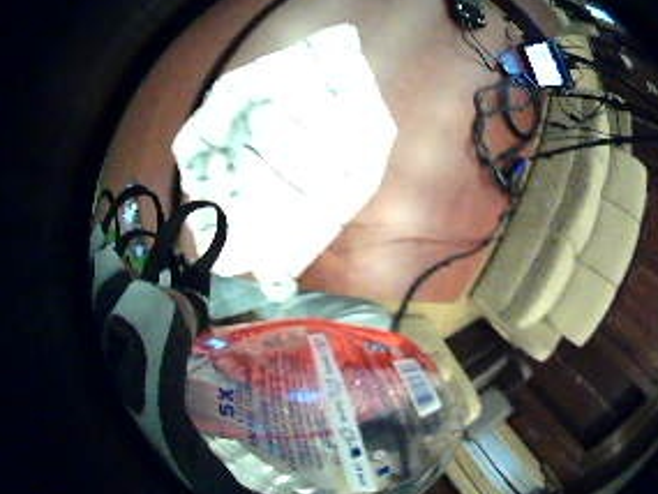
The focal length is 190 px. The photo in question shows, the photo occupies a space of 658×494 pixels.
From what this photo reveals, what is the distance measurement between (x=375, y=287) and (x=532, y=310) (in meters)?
0.884

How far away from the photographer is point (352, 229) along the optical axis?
275 mm

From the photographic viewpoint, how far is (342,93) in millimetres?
191

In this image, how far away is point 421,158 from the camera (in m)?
0.231

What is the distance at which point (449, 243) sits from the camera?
28.8 cm

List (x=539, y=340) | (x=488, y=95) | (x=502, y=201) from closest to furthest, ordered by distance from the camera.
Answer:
(x=488, y=95) → (x=502, y=201) → (x=539, y=340)

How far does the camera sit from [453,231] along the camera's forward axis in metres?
0.279

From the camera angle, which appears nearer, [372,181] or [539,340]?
[372,181]

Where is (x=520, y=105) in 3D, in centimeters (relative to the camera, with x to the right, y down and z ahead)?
(33.7, -29.0, 15.2)

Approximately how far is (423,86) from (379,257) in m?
0.280

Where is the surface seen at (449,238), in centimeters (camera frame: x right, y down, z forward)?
(20.8, -1.4, 28.4)

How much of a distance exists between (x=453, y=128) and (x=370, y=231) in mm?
214

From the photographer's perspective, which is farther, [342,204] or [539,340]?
[539,340]

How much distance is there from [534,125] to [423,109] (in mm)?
291

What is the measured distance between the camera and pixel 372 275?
0.310m

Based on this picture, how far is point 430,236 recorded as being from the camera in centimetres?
28.2

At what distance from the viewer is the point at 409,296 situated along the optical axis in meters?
0.308

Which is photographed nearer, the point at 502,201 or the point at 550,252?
the point at 502,201

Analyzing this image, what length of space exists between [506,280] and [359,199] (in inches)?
38.40

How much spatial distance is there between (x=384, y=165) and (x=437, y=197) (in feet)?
0.339

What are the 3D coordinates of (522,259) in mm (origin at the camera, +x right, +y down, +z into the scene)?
(940, 75, 581)

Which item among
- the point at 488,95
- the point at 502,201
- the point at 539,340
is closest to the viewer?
the point at 488,95

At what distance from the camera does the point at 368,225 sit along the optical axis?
0.896ft
